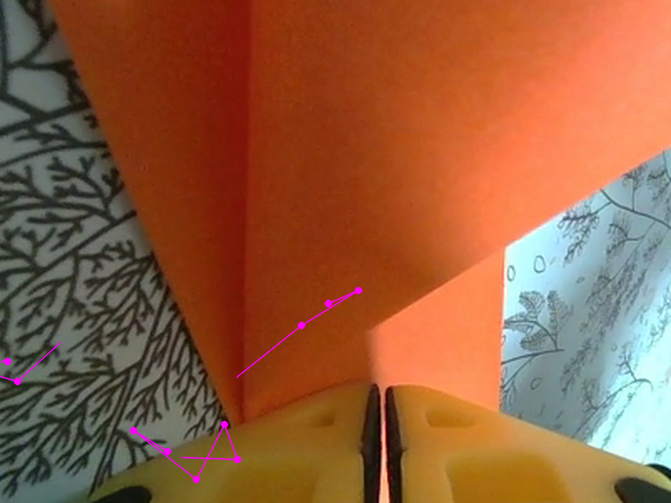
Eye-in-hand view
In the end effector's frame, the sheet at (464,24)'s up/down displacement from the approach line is 0.057 metres up.
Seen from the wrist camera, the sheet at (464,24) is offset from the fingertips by 0.008 metres to the right.
